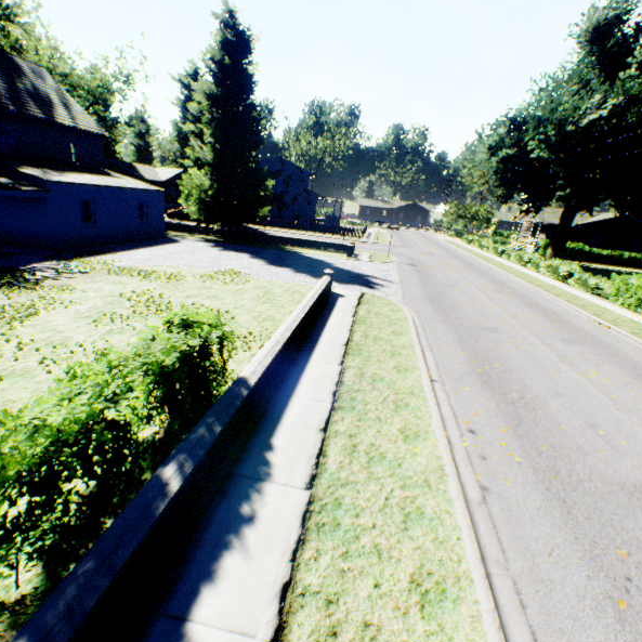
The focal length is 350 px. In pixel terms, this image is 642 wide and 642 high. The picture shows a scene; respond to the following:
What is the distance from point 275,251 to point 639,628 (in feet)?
81.0

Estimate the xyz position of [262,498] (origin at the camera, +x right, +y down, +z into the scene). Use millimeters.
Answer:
(-765, 2306, 4535)

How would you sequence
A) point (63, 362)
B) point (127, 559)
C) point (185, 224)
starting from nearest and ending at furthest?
point (127, 559) → point (63, 362) → point (185, 224)

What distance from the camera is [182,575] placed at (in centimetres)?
353

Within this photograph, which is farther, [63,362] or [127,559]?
[63,362]

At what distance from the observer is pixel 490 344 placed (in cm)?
1148

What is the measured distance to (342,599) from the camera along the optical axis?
11.5ft

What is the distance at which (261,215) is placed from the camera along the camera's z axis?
95.2 feet

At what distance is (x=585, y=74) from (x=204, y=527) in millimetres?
43562

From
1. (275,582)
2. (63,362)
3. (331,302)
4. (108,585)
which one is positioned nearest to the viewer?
(108,585)

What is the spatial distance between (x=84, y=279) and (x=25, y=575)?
41.1ft

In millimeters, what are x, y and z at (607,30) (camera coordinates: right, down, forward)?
(22833, -23160, 27640)

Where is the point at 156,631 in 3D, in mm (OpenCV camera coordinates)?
(-1452, 2732, 3067)

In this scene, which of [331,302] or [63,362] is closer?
[63,362]

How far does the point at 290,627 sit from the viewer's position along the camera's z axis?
127 inches

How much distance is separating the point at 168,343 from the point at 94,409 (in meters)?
2.70

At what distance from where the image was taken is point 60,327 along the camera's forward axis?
29.6 ft

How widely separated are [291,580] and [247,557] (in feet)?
1.78

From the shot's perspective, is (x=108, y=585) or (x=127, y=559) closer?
(x=108, y=585)

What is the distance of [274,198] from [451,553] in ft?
162

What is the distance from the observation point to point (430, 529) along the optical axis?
4378 mm

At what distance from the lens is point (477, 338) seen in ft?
39.3

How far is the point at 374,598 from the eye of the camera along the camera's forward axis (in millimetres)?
3542
